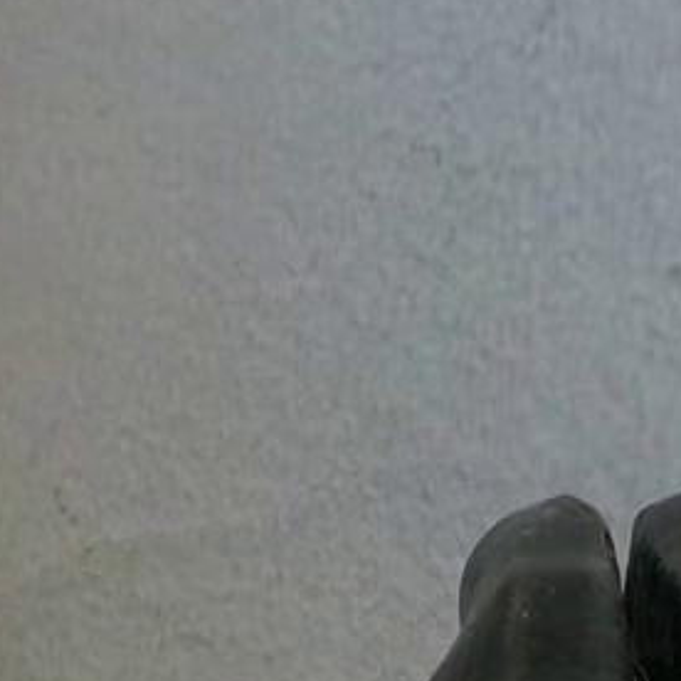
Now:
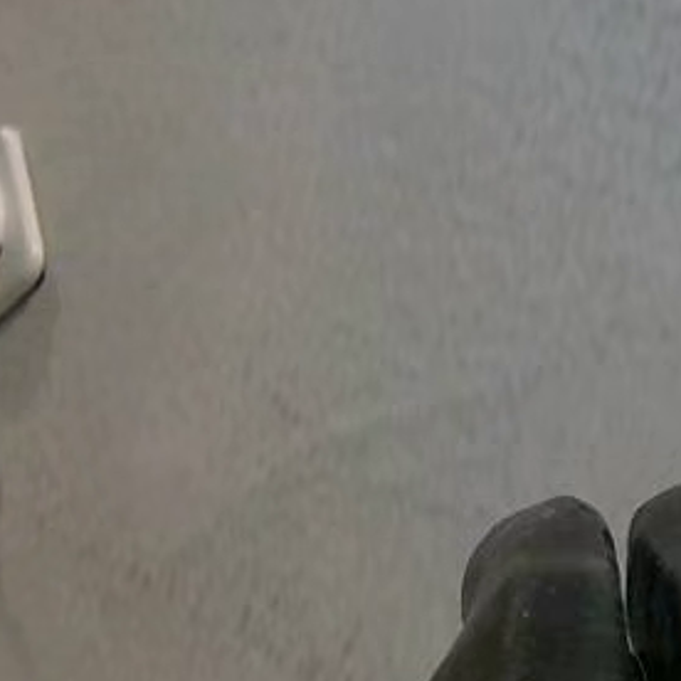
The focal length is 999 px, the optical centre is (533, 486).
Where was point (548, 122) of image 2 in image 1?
[343, 252]
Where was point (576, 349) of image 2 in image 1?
[342, 494]
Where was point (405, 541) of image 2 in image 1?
[163, 666]
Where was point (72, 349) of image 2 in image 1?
out of view
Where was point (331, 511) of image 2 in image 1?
[97, 622]
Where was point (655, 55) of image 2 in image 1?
[447, 203]
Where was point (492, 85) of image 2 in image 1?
[295, 203]
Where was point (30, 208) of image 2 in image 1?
out of view
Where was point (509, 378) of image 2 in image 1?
[278, 513]
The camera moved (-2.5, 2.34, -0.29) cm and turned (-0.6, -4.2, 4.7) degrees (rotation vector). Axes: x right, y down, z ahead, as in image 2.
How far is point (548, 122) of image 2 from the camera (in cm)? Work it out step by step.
Same point in image 1: (343, 252)
Lens distortion: small
Corrected for the turn = (343, 252) rotated by (0.6, 4.2, -4.7) degrees = (399, 257)
Disparity in x = 399 - 548 = -149 px
Pixels from centre = 399 - 533 = -134 px
Depth = (focal length × move right - pixels from centre × move ahead) / disparity = (999 × (-2.5) - (-134) × (-0.29)) / (-149) = (-2497.5 - 38.86) / (-149) = -2536.36 / (-149) = 17.0 cm
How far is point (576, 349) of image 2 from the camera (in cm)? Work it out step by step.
Same point in image 1: (342, 494)
Lens distortion: small
Corrected for the turn = (342, 494) rotated by (0.6, 4.2, -4.7) degrees = (418, 496)
Disparity in x = 418 - 576 = -158 px
Pixels from centre = 418 - 533 = -115 px
Depth = (focal length × move right - pixels from centre × move ahead) / disparity = (999 × (-2.5) - (-115) × (-0.29)) / (-158) = (-2497.5 - 33.35) / (-158) = -2530.85 / (-158) = 16.0 cm
